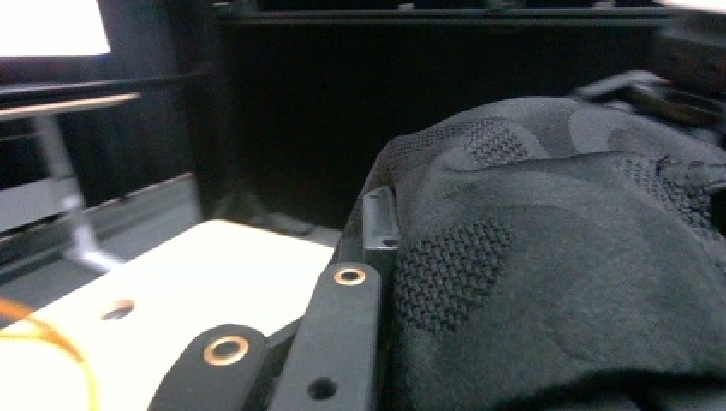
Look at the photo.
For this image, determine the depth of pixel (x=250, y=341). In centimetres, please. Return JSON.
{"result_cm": 6.3}
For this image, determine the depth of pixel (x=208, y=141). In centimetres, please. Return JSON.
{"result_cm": 151.9}
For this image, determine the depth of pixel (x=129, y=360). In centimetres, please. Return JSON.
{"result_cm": 39.8}
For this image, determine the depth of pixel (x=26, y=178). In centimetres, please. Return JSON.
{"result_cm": 177.7}
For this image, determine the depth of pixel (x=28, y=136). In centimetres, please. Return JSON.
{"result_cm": 172.9}
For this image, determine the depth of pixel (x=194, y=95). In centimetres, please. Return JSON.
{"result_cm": 144.4}
